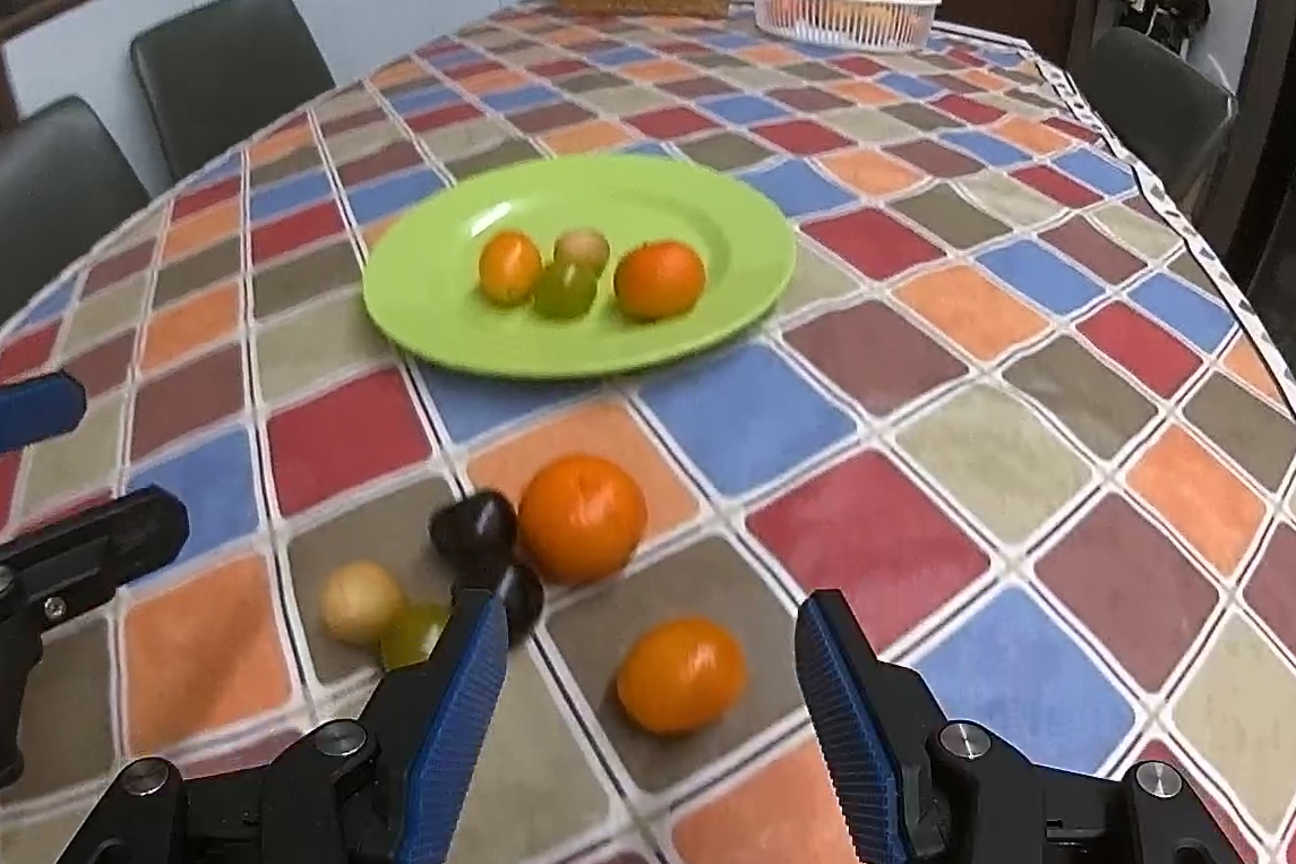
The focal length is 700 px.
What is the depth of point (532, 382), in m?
0.294
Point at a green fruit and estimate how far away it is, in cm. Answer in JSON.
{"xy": [410, 634], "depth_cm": 18.2}
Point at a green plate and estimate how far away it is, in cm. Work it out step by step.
Pixel: (732, 227)
Edges: (361, 285), (797, 249)
Apparent size = √((797 - 361)² + (285 - 249)²) = 437 px
True size ≈ 21.8 cm
Depth = focal length · true size / apparent size = 700 · 21.8 / 437 = 34.9 cm
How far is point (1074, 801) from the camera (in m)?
0.067
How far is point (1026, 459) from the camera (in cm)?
25.7
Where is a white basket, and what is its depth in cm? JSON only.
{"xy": [842, 2], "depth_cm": 71.7}
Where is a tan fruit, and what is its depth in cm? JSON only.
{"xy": [361, 600], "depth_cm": 19.0}
